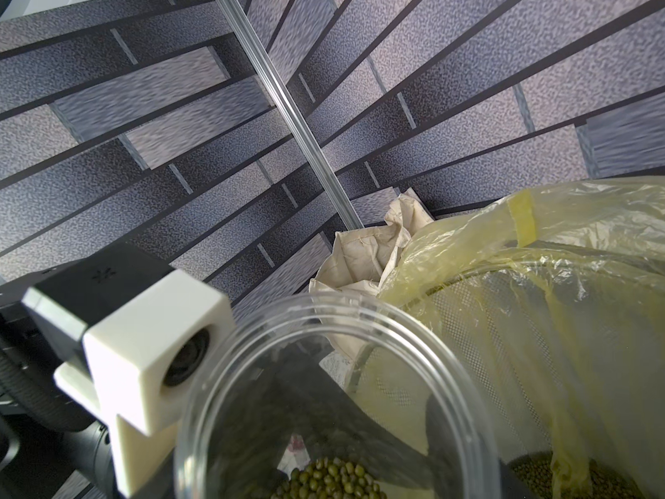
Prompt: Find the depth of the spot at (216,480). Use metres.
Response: 0.071 metres

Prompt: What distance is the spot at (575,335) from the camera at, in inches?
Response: 9.8 inches

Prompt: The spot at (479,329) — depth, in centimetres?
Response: 29.8 centimetres

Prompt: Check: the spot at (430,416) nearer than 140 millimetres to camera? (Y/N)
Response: Y

